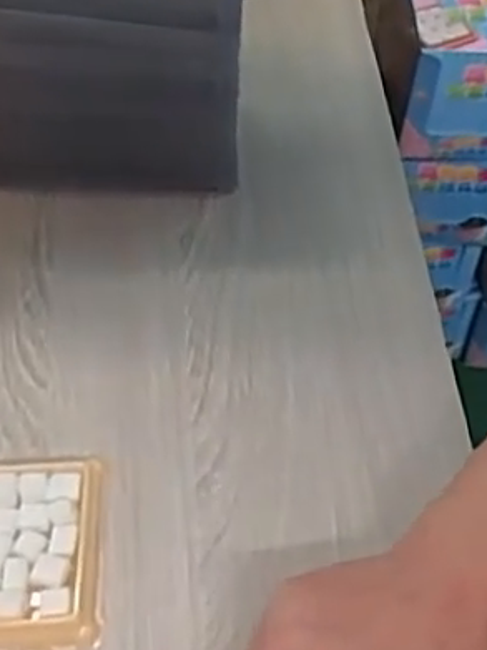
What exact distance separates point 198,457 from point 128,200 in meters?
0.16

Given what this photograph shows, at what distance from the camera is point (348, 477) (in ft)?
1.50

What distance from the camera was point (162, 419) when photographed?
1.563ft

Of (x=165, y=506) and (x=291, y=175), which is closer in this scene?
(x=165, y=506)

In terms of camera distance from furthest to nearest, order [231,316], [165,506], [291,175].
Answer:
[291,175], [231,316], [165,506]

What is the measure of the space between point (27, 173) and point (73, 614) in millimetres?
230

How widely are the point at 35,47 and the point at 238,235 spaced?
14.8cm

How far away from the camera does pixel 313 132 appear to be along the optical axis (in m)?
0.58

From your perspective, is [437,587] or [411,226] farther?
[411,226]

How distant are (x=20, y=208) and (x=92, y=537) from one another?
0.20m

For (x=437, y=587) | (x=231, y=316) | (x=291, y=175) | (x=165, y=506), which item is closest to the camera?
(x=437, y=587)

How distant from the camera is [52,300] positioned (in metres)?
0.52

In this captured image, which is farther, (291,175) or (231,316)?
(291,175)

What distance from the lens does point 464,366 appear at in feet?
4.09

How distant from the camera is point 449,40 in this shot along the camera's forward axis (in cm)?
81.0

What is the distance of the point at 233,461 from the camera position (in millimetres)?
463

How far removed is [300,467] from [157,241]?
154mm

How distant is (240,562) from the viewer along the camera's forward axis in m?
0.44

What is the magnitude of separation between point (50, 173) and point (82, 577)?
0.21 metres

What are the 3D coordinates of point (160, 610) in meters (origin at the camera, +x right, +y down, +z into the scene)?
(-0.033, 0.115, 0.426)

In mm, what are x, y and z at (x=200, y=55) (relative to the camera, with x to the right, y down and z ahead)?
(-21, -127, 464)

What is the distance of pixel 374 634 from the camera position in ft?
1.20

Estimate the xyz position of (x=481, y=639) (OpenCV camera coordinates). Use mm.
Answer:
(88, 115, 376)
